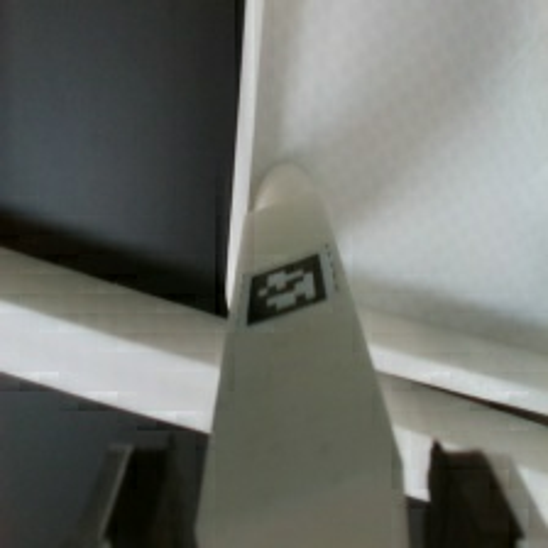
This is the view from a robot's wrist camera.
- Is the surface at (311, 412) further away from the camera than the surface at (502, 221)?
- No
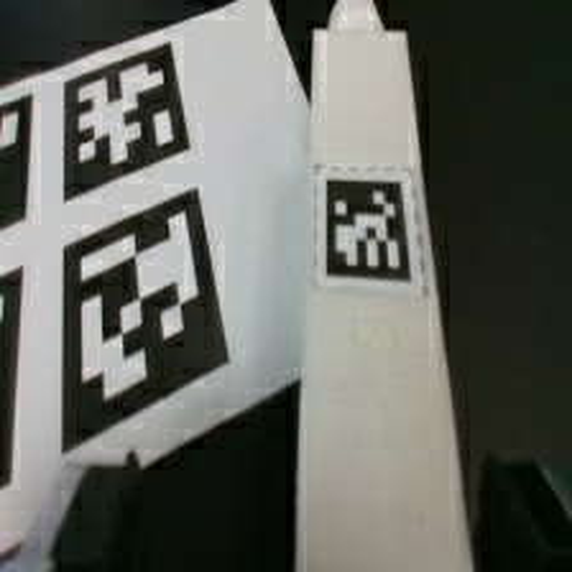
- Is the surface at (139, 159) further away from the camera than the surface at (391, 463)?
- Yes
